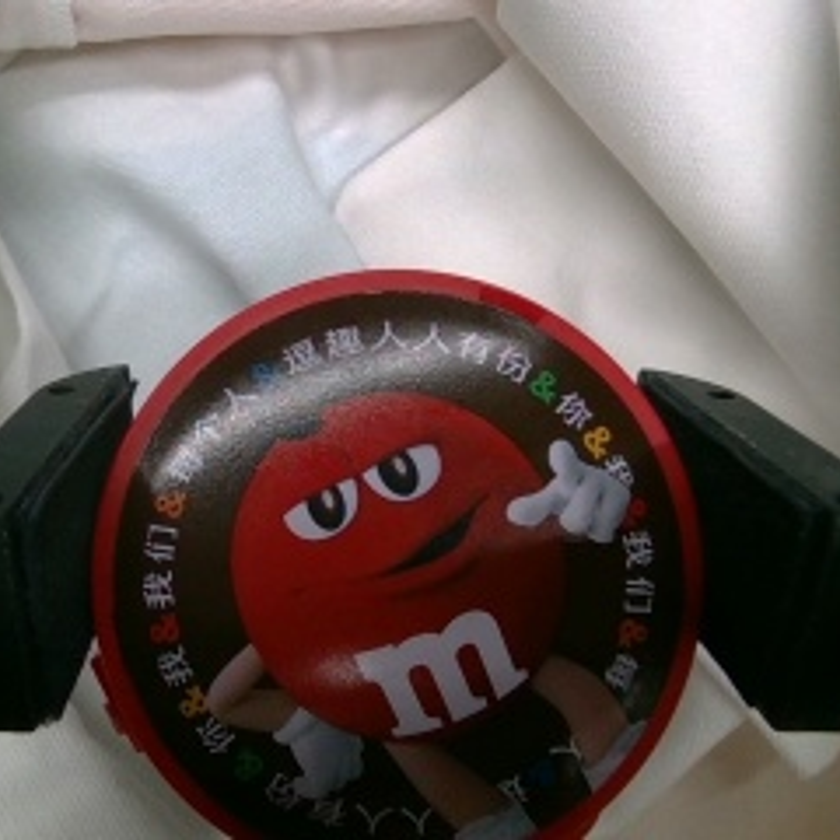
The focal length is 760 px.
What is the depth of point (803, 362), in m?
0.156
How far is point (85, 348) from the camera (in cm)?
17.7
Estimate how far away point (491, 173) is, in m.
0.176
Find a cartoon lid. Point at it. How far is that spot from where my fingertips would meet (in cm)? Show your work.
Where the fingertips would meet: pixel (400, 433), depth ≈ 11.2 cm
Cartoon lid: pixel (397, 568), depth ≈ 6.9 cm
Ahead = object depth − fingertip depth = 6.9 − 11.2 = -4.3 cm
Right of the fingertips ≈ -0.4 cm
Down from the fingertips ≈ 1.1 cm
Distance = √(ahead² + right² + down²) = √((-4.3)² + (-0.4)² + 1.1²) = 4.5 cm
